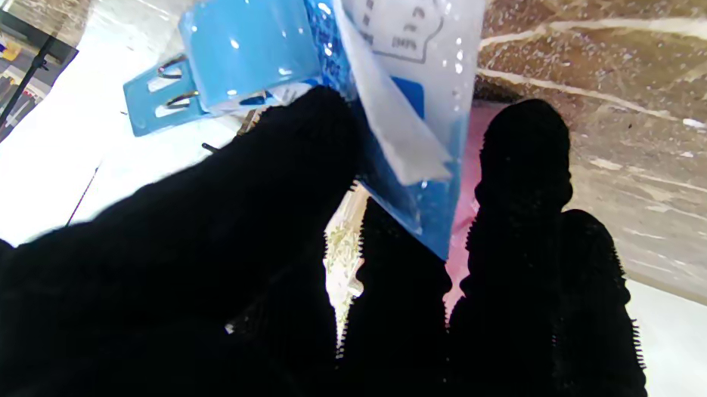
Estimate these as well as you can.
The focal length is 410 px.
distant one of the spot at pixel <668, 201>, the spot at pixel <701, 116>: The spot at pixel <668, 201>.
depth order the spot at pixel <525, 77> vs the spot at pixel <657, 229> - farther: The spot at pixel <657, 229>.
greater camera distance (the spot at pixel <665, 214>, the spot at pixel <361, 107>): The spot at pixel <665, 214>.
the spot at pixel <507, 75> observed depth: 152 mm.
